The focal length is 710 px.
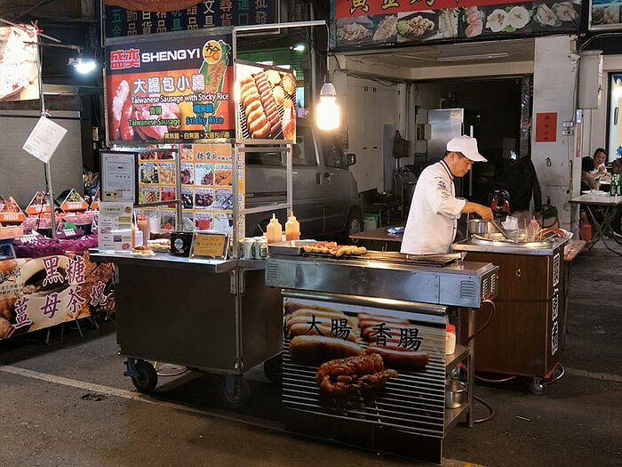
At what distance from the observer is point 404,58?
14.0 m

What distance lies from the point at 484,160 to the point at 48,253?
4049 millimetres

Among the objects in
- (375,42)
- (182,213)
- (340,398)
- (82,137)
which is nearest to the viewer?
(340,398)

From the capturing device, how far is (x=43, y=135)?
23.3ft

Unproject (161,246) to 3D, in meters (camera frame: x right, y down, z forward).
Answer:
(-1.13, 0.10, 5.37)

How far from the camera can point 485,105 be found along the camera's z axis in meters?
17.7

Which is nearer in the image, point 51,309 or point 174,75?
point 174,75

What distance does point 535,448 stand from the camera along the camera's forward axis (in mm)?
4387

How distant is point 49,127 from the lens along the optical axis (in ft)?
23.3

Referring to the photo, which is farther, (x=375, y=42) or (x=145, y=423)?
(x=375, y=42)

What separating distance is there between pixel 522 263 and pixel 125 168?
3014 mm

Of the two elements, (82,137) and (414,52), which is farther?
(82,137)

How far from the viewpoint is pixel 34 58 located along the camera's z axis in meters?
7.19

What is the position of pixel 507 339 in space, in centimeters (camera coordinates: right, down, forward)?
(148, 80, 534)

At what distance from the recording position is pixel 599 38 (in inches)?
400

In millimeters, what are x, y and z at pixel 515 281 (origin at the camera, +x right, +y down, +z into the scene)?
(1512, 354, 5230)

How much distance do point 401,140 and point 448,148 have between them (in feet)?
36.5

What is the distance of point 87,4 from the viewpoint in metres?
14.4

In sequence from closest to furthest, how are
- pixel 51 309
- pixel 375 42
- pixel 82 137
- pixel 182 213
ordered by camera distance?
1. pixel 182 213
2. pixel 51 309
3. pixel 375 42
4. pixel 82 137

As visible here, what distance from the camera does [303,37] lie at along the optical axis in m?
12.3

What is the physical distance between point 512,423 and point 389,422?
1.09 meters

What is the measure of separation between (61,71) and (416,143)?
8229mm

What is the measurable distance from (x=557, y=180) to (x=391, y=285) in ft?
24.1
